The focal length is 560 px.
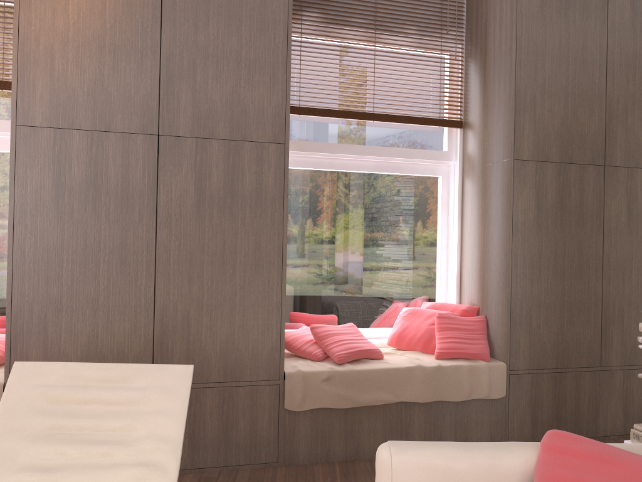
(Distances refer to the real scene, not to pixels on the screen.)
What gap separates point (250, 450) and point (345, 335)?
0.90m

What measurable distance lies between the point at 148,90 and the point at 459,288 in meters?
2.49

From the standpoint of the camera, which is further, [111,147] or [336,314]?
[336,314]

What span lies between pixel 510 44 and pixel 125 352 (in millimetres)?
2922

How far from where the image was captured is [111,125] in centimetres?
287

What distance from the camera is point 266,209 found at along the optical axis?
10.1 feet

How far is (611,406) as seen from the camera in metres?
3.66

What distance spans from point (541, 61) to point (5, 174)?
341 centimetres

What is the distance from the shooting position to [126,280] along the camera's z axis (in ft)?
9.49

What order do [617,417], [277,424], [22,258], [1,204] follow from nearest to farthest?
[22,258] → [277,424] → [1,204] → [617,417]

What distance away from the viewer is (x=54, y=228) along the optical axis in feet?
9.21

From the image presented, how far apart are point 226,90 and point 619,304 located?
9.38 ft

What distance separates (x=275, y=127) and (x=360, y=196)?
3.55 feet

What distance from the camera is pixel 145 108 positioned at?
2.92 meters

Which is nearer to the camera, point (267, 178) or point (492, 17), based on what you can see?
point (267, 178)

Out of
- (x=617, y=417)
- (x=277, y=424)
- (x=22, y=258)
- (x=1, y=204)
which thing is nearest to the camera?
(x=22, y=258)

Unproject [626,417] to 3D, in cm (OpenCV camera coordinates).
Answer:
(203, 117, 369)

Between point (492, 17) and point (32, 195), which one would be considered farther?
point (492, 17)

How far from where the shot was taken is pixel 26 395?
2088mm

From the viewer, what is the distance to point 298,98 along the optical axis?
3734 mm

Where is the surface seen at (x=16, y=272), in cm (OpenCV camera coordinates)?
(-151, 16, 276)

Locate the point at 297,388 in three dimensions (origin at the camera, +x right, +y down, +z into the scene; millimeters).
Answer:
(-131, 820, 3102)

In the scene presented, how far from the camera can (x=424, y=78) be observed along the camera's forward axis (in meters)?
3.94
